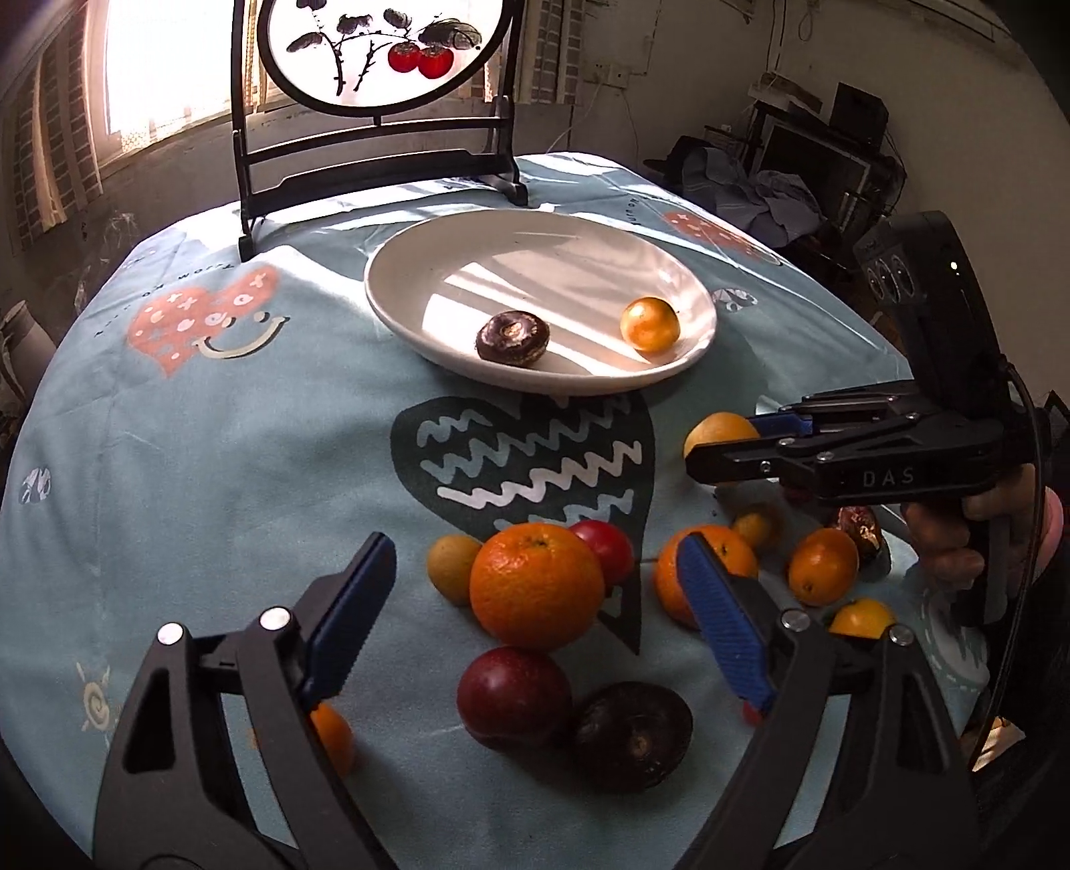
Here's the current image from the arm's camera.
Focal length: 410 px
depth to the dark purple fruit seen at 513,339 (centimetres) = 22.5
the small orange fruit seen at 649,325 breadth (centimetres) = 4.0
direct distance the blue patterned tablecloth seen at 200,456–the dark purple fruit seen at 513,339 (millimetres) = 194
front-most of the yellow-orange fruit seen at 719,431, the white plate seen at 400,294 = yellow-orange fruit
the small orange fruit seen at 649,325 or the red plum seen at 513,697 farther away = small orange fruit
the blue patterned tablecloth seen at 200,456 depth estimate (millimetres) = 173
